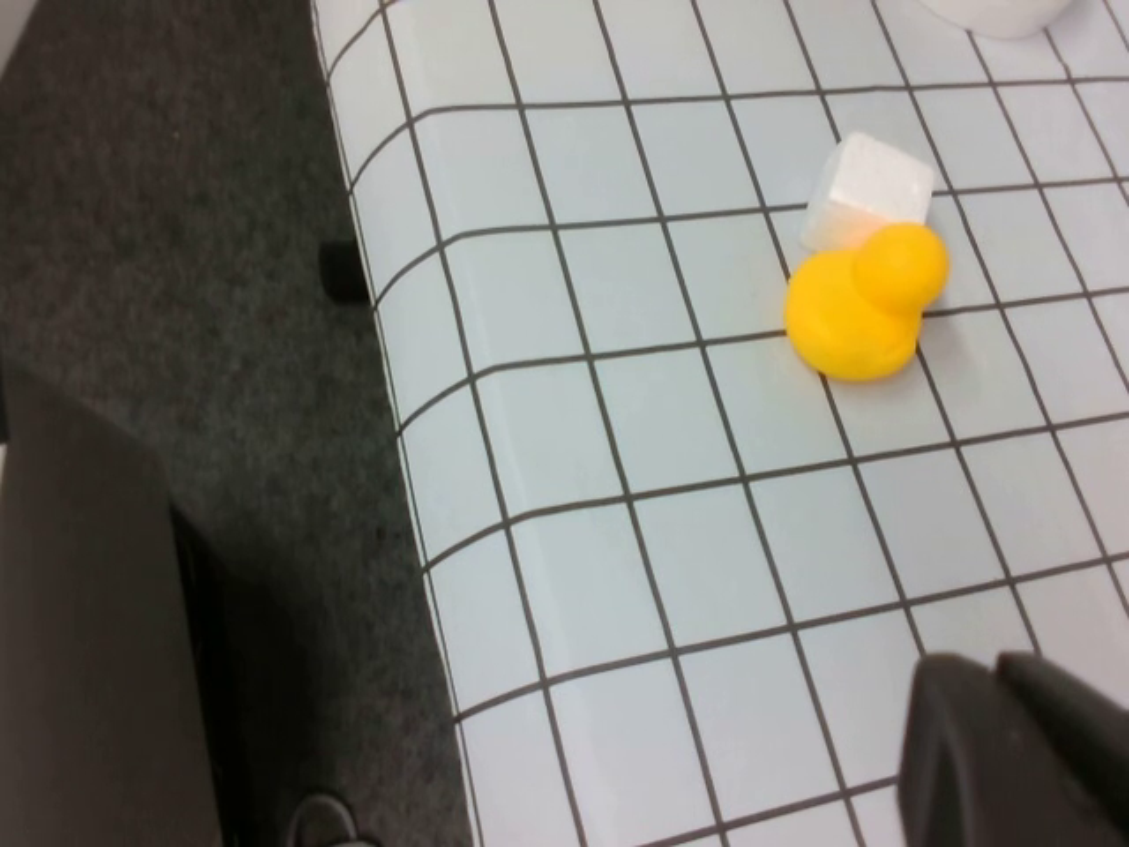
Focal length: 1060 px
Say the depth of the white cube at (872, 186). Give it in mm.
370 millimeters

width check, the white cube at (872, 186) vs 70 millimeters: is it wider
no

